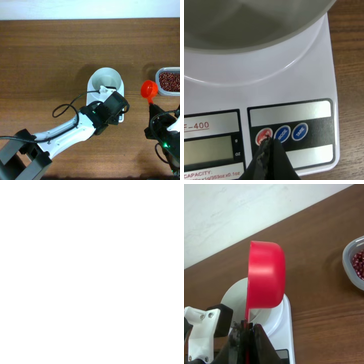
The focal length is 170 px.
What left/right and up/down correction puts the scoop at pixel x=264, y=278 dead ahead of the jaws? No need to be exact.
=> Move 0.01 m right and 0.02 m up to align with the scoop at pixel x=264, y=278.
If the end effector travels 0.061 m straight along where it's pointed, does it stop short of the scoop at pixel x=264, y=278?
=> no
